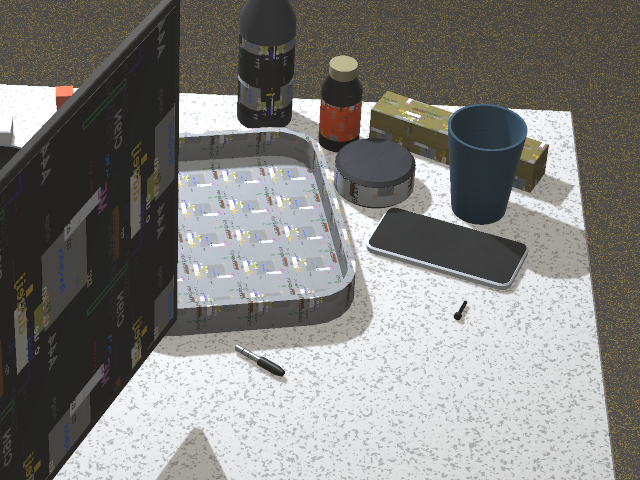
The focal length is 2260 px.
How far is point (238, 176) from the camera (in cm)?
239.7
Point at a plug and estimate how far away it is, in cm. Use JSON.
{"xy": [261, 361], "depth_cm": 216.3}
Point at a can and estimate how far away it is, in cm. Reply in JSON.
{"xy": [374, 173], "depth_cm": 235.9}
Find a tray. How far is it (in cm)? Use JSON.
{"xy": [258, 233], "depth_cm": 232.4}
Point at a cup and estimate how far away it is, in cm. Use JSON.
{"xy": [483, 160], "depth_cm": 229.2}
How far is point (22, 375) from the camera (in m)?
1.810
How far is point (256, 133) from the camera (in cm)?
240.7
